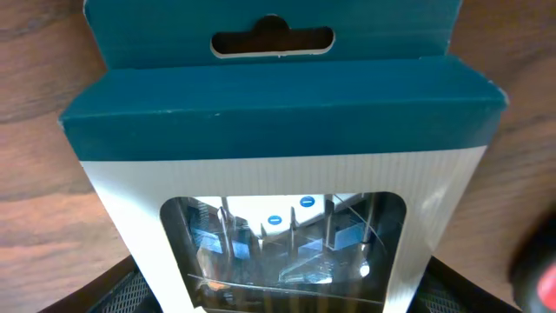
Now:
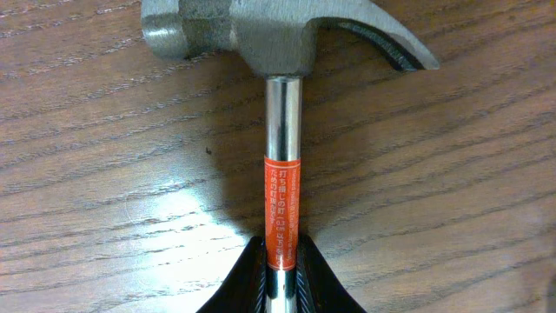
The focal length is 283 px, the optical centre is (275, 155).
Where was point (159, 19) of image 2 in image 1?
out of view
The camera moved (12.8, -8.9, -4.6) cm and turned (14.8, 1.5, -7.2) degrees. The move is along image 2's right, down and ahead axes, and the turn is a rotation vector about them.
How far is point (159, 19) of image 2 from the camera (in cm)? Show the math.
In image 1: out of view, so can't triangulate
Depth by eye ≈ 6.1 cm
